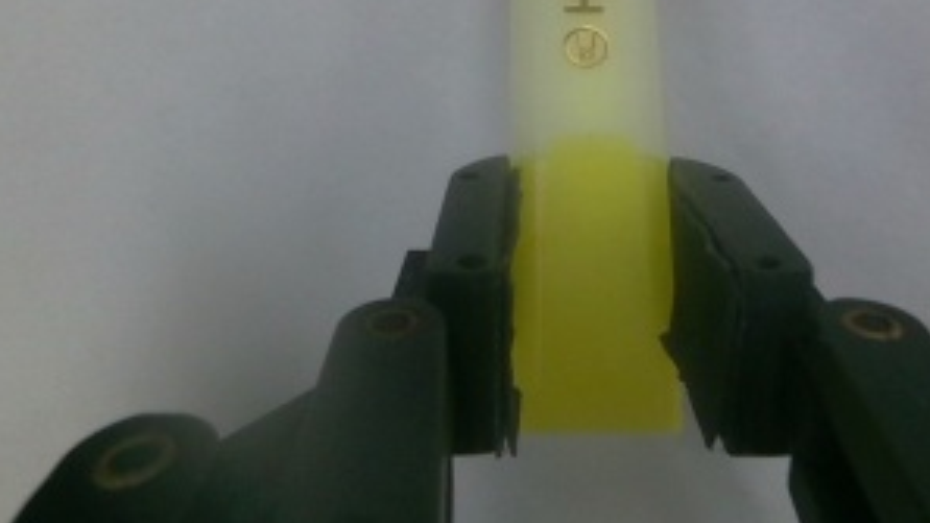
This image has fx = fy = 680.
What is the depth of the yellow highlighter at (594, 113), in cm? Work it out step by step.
Physical size ≈ 1.9 cm
Opposite edges: (515, 115), (662, 113)
Apparent size = √((662 − 515)² + (115 − 113)²) = 147 px
Depth = focal length × physical size / apparent size = 680 × 1.9 / 147 = 8.8 cm
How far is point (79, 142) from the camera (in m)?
0.152
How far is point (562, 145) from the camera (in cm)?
8.7
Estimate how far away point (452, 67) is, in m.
0.147
